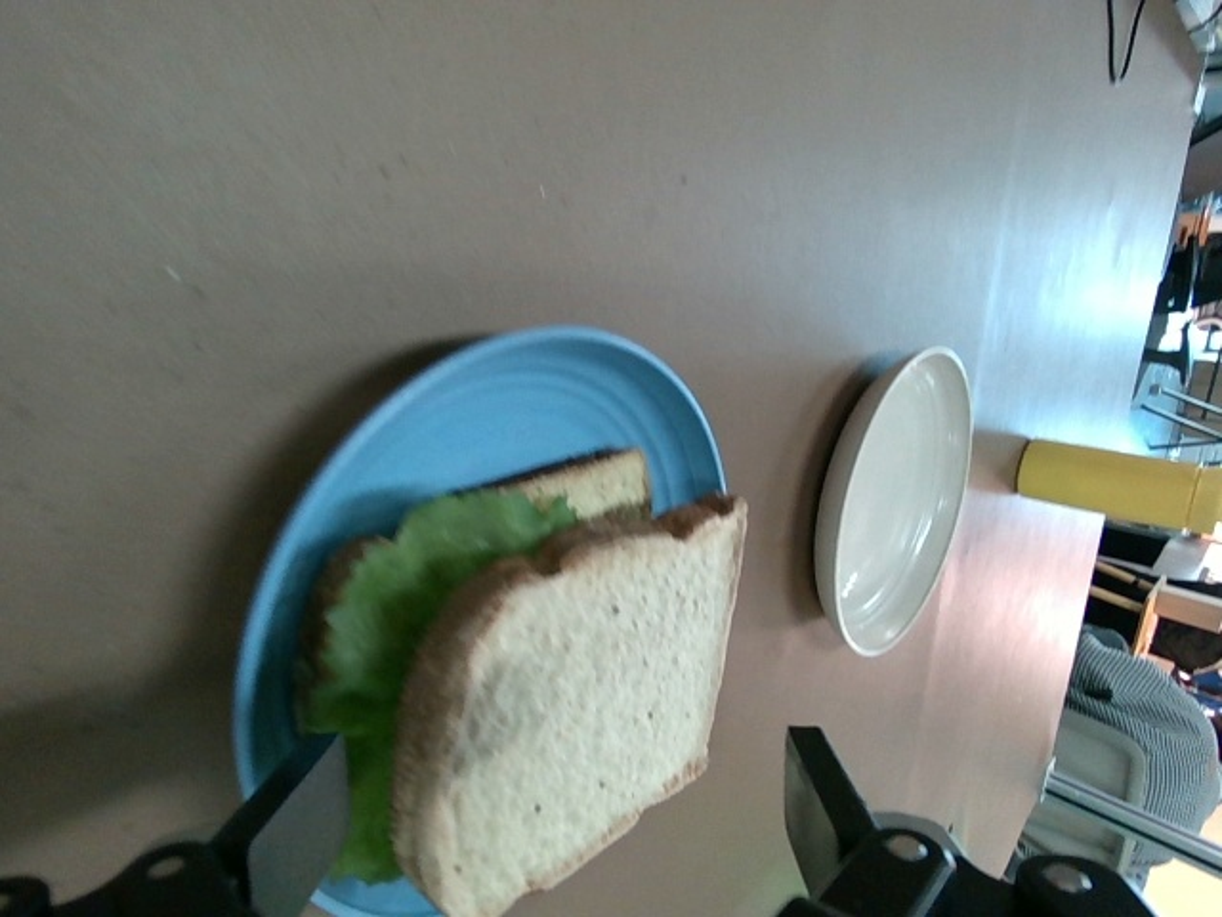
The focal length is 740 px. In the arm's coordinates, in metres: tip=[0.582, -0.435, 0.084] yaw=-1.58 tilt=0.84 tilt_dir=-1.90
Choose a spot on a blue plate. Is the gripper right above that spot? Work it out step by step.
Blue plate: pixel (527, 400)
Where the gripper would land: (489, 693)
Offset right in the image: about 0.061 m
Offset up in the image: about 0.056 m
Image right, in the arm's axes = (cos(yaw), sin(yaw)) = (cos(-1.58), sin(-1.58)) = (-0.009, -1.000)
Image up, in the arm's axes = (-sin(yaw), cos(yaw)) = (1.000, -0.009)
Move = offset right * image right + offset up * image up = 0.061 * (-0.009, -1.000) + 0.056 * (1.000, -0.009) = (0.055, -0.062) m
New position = tip + move = (0.582, -0.435) + (0.055, -0.062) = (0.637, -0.497) m
Distance to move = sqrt(0.055^2 + (-0.062)^2) = 0.083 m
Lined up (within 0.02 m)? 0.083 >= 0.02, so no
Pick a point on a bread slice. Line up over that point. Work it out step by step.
Bread slice: pixel (558, 705)
Where the gripper would land: (489, 693)
Offset right in the image: about 0.023 m
Offset up in the image: about -0.017 m
Image right, in the arm's axes = (cos(yaw), sin(yaw)) = (cos(-1.58), sin(-1.58)) = (-0.009, -1.000)
Image up, in the arm's axes = (-sin(yaw), cos(yaw)) = (1.000, -0.009)
Move = offset right * image right + offset up * image up = 0.023 * (-0.009, -1.000) + (-0.017) * (1.000, -0.009) = (-0.017, -0.023) m
New position = tip + move = (0.582, -0.435) + (-0.017, -0.023) = (0.565, -0.458) m
Distance to move = sqrt((-0.017)^2 + (-0.023)^2) = 0.029 m
Lined up already (within 0.02 m)? 0.029 >= 0.02, so no
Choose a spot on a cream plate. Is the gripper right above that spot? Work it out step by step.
Cream plate: pixel (898, 476)
Where the gripper would land: (489, 693)
Offset right in the image: about 0.378 m
Offset up in the image: about -0.056 m (measured parallel to the ground, though from here the point appears above the landing spot)
Image right, in the arm's axes = (cos(yaw), sin(yaw)) = (cos(-1.58), sin(-1.58)) = (-0.009, -1.000)
Image up, in the arm's axes = (-sin(yaw), cos(yaw)) = (1.000, -0.009)
Move = offset right * image right + offset up * image up = 0.378 * (-0.009, -1.000) + (-0.056) * (1.000, -0.009) = (-0.059, -0.377) m
New position = tip + move = (0.582, -0.435) + (-0.059, -0.377) = (0.523, -0.812) m
Distance to move = sqrt((-0.059)^2 + (-0.377)^2) = 0.382 m
Lined up (within 0.02 m)? 0.382 >= 0.02, so no
